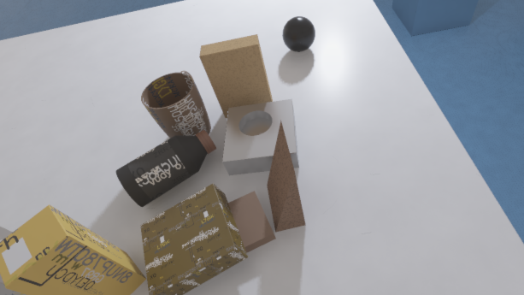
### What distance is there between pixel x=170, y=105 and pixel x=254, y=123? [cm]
11.1 cm

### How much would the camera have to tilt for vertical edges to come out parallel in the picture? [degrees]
49°

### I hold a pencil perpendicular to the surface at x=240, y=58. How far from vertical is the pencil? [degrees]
90°

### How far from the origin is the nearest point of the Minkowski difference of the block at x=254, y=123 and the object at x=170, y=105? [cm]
3.1 cm

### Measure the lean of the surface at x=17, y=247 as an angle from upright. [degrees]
90°

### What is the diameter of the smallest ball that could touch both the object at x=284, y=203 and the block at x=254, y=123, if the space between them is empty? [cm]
1.6 cm

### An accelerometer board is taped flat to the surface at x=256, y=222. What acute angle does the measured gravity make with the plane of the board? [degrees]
90°

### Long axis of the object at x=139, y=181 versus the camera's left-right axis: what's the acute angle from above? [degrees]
34°

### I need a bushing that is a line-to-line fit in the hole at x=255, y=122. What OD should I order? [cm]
4.5 cm

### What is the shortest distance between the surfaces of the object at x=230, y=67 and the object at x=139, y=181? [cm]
5.4 cm

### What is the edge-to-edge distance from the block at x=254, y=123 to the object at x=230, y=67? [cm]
1.2 cm

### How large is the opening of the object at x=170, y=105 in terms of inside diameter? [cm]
6.8 cm

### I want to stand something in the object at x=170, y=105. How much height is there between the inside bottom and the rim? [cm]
7.3 cm

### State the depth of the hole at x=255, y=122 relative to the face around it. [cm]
1.4 cm

